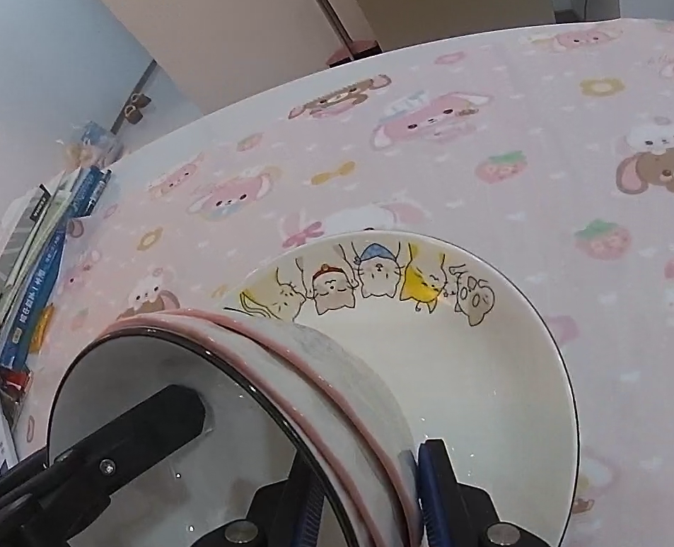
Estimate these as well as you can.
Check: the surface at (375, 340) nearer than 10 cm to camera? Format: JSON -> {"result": false}
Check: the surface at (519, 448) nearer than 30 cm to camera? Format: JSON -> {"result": true}
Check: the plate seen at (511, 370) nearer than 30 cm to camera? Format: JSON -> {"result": true}
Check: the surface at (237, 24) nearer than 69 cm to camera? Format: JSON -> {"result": false}
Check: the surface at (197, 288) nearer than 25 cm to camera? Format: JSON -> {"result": false}
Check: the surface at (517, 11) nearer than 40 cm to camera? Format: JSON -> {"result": false}
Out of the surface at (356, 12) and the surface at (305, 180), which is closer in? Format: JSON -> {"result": "surface at (305, 180)"}
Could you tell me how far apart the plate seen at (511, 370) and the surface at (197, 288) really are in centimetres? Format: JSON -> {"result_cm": 24.4}
